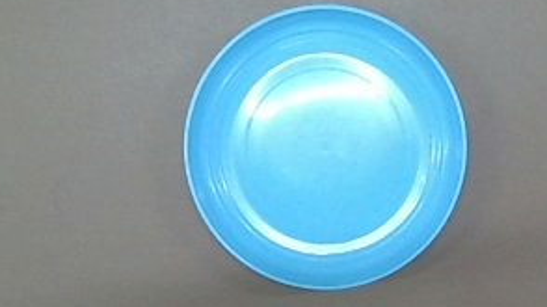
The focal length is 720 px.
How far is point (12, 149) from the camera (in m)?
0.520
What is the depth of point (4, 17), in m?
0.504
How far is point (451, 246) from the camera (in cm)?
54.2
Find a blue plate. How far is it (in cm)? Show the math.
Position in the image: (324, 144)
Edges: (226, 47), (426, 247)
Span in pixels = √((426 - 226)² + (247 - 47)²) = 283 px
True span ≈ 19.7 cm
Distance from the camera = focal length × true span / span in pixels = 720 × 19.7 / 283 = 50.1 cm
